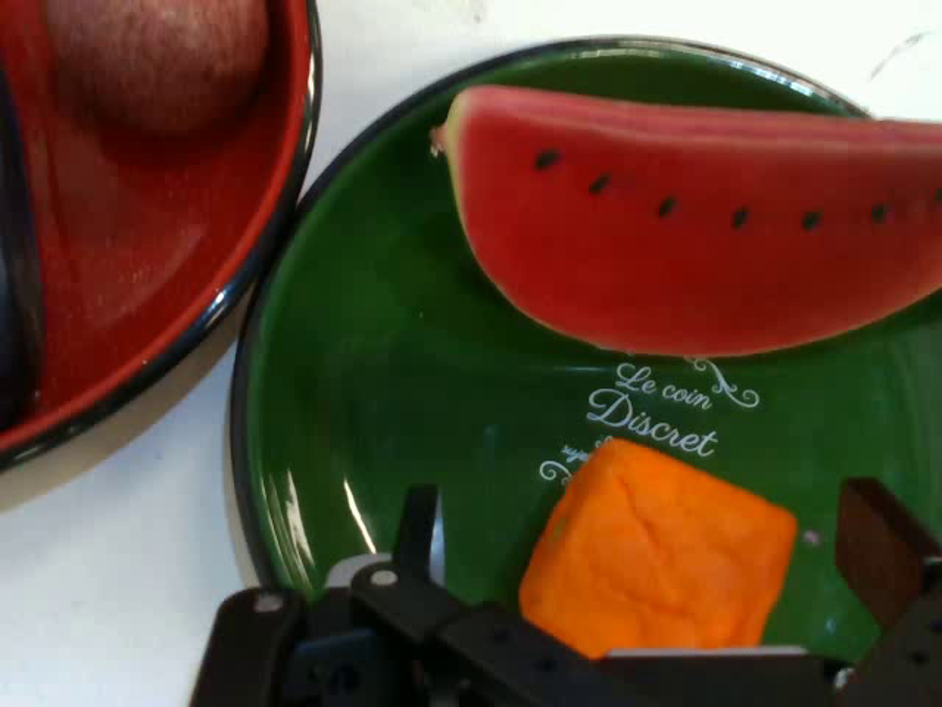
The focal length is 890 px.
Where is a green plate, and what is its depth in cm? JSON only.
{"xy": [381, 383], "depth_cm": 25.7}
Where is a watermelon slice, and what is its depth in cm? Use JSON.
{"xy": [692, 245], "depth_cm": 21.7}
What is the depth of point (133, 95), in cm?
24.1
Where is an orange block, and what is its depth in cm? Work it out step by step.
Position in the image: (655, 567)
Edge pixels: (548, 521), (768, 617)
Size in pixels = sqrt((768 - 548)^2 + (617 - 521)^2) = 240 px
Real size ≈ 5.6 cm
Distance from the camera = focal length * real size / size in pixels = 890 * 5.6 / 240 = 20.8 cm
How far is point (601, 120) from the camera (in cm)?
19.7
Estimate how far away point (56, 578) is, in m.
0.24
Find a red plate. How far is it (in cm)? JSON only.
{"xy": [147, 280], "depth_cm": 26.3}
